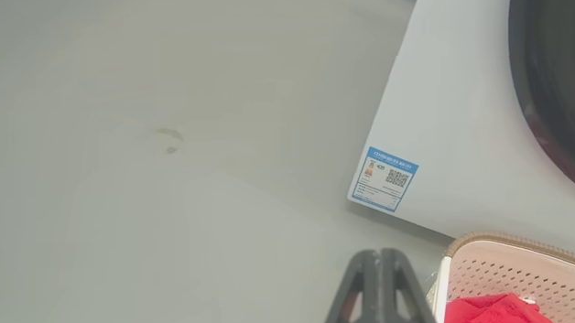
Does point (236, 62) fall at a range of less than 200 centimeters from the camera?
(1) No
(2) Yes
2
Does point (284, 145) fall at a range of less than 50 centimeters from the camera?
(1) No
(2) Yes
1
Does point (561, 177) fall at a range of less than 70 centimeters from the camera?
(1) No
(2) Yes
2
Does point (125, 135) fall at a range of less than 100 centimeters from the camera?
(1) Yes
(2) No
1
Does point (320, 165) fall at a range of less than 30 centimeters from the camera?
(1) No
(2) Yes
1
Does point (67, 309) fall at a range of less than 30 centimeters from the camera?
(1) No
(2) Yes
1
